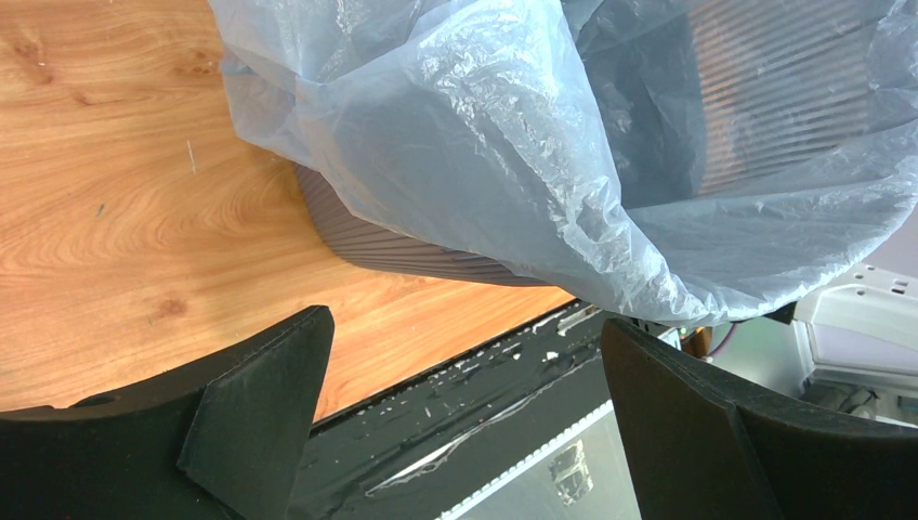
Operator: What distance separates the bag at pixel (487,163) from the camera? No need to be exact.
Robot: 94 millimeters
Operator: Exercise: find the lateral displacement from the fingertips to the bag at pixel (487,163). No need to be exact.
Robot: 5 millimeters right
